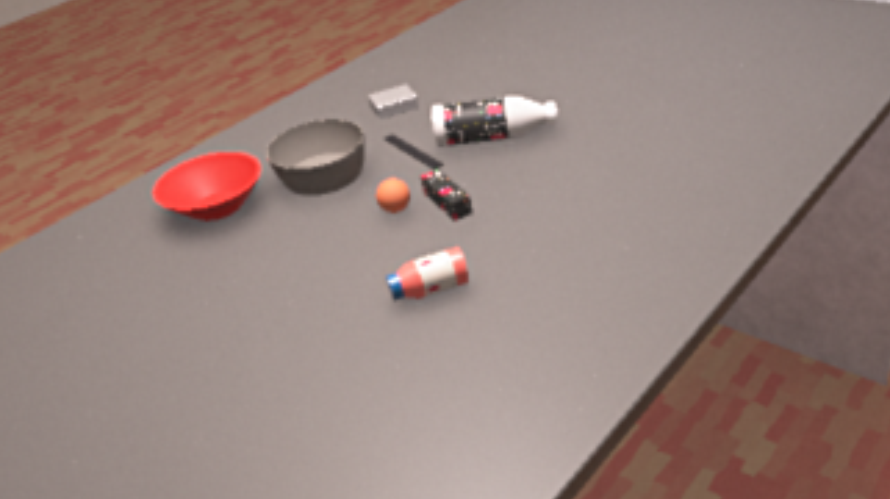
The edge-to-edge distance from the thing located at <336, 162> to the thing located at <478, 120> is 0.10 m.
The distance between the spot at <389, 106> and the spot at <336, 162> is 0.23 m.
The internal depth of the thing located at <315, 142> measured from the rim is 0.05 m.
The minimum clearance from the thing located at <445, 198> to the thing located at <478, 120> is 0.09 m.
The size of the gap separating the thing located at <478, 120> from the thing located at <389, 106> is 0.11 m.
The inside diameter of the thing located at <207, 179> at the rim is 0.14 m.
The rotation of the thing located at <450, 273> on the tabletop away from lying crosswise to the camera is 18°.
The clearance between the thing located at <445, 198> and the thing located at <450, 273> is 0.11 m.
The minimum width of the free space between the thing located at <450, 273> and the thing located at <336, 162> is 0.26 m.
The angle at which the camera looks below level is 35°.
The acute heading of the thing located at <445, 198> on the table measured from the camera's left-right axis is 62°.
